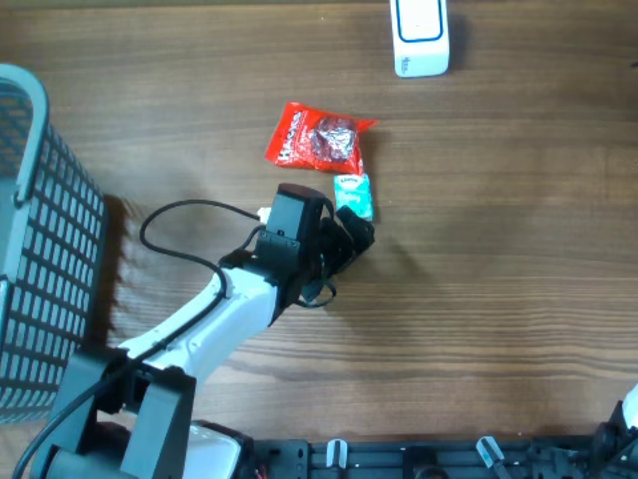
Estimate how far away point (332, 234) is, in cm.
79.5
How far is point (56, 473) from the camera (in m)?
0.433
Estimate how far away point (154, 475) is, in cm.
42.6
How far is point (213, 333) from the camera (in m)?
0.516
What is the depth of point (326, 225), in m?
0.798
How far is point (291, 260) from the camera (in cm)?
68.5
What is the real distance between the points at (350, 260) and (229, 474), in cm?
29.1
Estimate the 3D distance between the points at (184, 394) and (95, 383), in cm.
6.6
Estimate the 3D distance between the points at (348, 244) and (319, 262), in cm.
5.1
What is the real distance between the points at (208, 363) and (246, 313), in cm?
7.3
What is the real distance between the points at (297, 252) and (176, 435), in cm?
28.1
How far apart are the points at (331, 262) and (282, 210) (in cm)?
13.5
